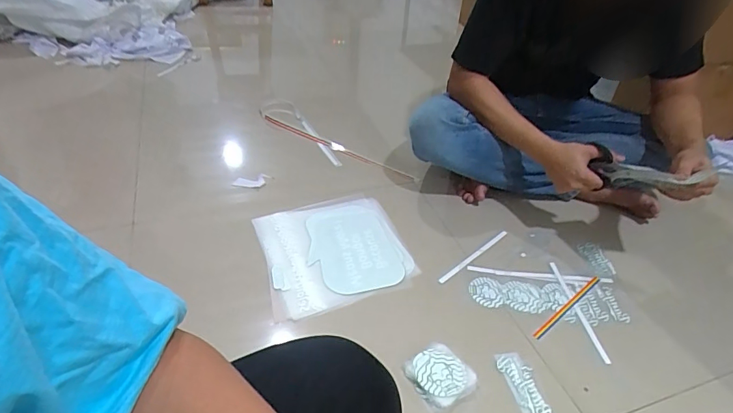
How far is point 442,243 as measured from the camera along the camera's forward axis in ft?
2.888

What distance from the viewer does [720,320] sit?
2.543 ft

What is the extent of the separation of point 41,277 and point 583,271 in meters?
0.846

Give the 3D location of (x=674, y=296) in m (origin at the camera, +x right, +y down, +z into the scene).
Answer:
(0.572, 0.166, 0.818)

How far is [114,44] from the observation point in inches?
50.56

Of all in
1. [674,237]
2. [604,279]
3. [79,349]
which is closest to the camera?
[79,349]

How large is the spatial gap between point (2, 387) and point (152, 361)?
0.336ft

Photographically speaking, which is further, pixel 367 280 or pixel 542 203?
pixel 542 203

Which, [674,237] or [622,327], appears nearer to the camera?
[622,327]

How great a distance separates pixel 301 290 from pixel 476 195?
463 mm

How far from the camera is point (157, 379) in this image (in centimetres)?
29.4

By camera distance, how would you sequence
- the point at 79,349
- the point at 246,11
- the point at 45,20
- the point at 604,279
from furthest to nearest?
the point at 246,11, the point at 45,20, the point at 604,279, the point at 79,349

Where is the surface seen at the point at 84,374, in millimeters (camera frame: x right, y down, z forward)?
(-168, 100, 262)

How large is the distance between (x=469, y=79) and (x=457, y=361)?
558mm

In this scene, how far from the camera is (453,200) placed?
998 millimetres

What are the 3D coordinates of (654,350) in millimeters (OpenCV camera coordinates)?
(466, 232, 712)

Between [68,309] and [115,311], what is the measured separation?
34mm

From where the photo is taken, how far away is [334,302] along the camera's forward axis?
0.738 meters

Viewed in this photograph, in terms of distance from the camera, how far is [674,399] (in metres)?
0.645

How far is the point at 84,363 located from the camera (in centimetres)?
25.9

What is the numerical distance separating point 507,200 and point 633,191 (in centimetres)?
26.2

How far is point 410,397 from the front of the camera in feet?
2.022
